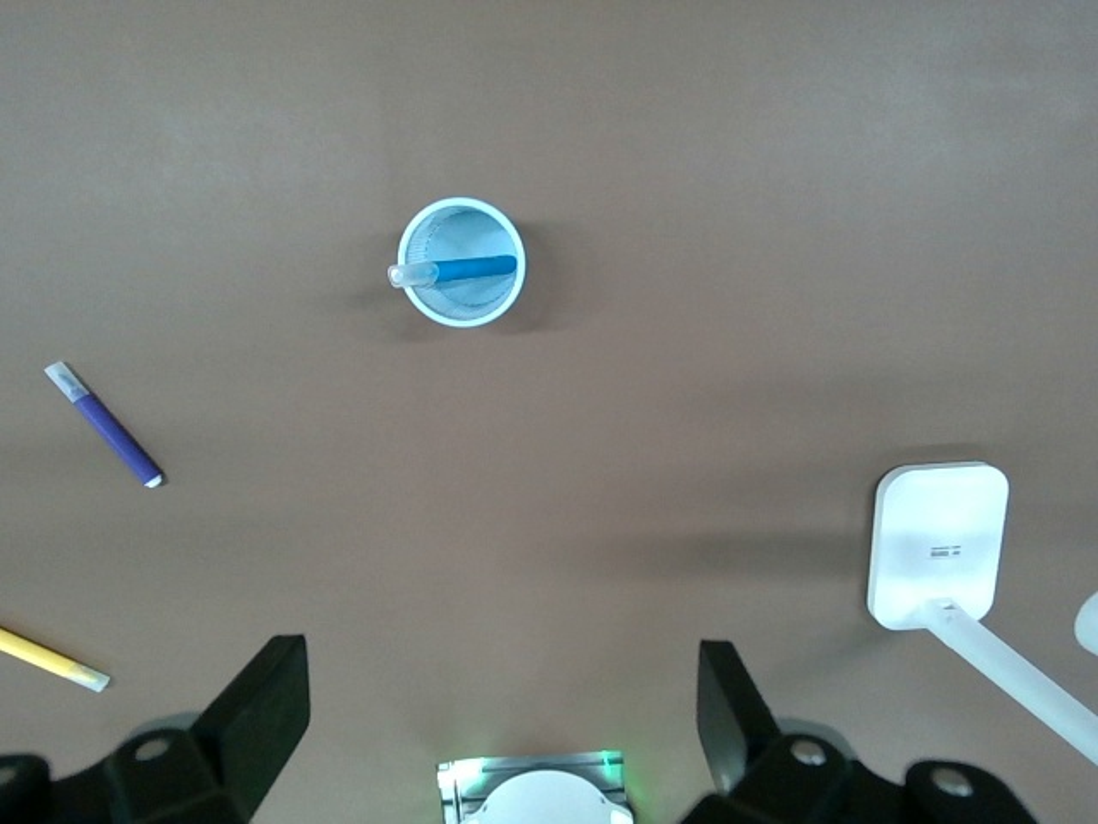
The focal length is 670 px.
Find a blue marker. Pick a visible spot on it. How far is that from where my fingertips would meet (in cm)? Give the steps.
Where the fingertips would meet: pixel (509, 656), depth ≈ 16.4 cm
Blue marker: pixel (78, 393), depth ≈ 57.7 cm
Ahead = object depth - fingertip depth = 57.7 - 16.4 = 41.3 cm
Right of the fingertips ≈ -40.6 cm
Down from the fingertips ≈ -7.8 cm
Distance = sqrt(ahead^2 + right^2 + down^2) = sqrt(41.3^2 + (-40.6)^2 + (-7.8)^2) = 58.4 cm
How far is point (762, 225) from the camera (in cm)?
56.3
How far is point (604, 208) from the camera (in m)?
0.557
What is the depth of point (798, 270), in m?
0.574
